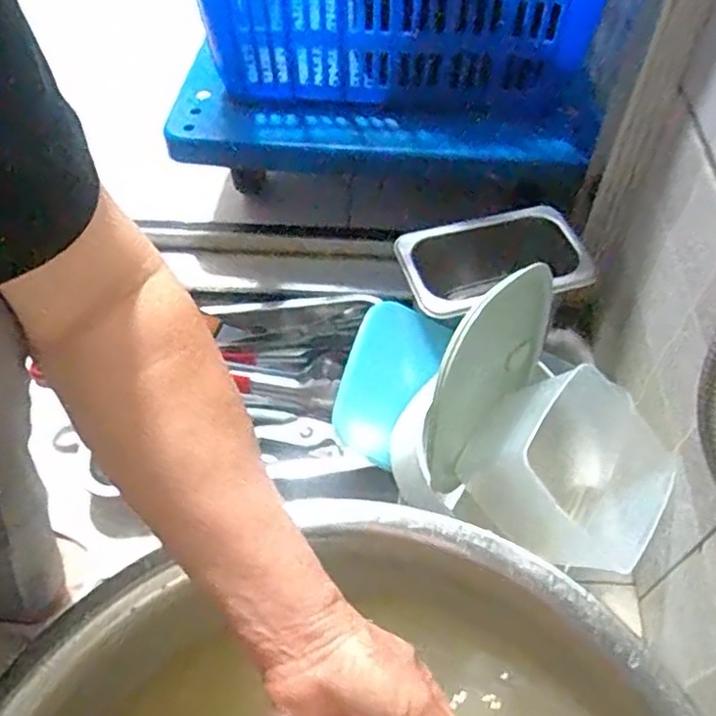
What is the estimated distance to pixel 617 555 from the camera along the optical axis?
1.463ft

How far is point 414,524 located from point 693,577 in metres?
0.198

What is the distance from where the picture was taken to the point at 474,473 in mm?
495

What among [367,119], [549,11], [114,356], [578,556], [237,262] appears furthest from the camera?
[237,262]

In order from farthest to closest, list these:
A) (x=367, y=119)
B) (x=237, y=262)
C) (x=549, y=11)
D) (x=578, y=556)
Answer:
(x=237, y=262) > (x=367, y=119) > (x=549, y=11) > (x=578, y=556)

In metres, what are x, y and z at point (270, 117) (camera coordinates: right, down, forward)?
(-0.093, -0.257, 0.697)

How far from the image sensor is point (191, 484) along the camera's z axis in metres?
0.326

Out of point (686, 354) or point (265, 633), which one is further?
point (686, 354)

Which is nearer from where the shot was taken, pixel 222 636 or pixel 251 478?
pixel 251 478

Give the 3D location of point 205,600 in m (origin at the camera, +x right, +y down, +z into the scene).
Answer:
(-0.112, 0.179, 0.478)

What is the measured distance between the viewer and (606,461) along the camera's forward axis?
0.531 metres

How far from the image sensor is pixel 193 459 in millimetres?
324

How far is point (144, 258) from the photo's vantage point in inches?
12.50

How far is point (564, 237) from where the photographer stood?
0.617 meters

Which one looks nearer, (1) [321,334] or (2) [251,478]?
(2) [251,478]

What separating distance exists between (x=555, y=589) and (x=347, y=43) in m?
0.540

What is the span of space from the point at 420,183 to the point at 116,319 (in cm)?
46.0

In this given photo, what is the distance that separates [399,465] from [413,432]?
32mm

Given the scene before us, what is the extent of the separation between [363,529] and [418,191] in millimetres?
398

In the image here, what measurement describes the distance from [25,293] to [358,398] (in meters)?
0.299

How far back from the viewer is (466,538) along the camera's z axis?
1.436ft

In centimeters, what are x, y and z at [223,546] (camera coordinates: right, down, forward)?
(-6.8, 9.6, 33.0)

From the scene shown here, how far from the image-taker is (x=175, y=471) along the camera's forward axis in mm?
325
